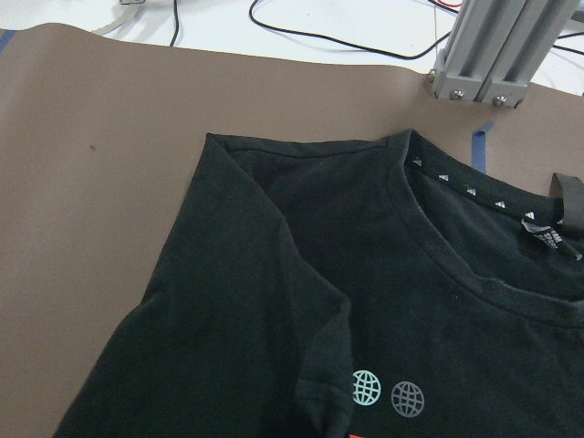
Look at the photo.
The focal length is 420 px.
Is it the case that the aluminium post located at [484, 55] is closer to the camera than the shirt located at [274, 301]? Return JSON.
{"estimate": false}
